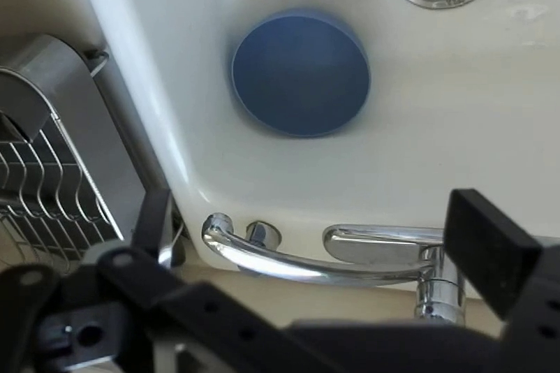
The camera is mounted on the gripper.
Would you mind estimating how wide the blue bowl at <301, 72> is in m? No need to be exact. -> 0.17 meters
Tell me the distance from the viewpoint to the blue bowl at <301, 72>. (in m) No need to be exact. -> 0.67 meters
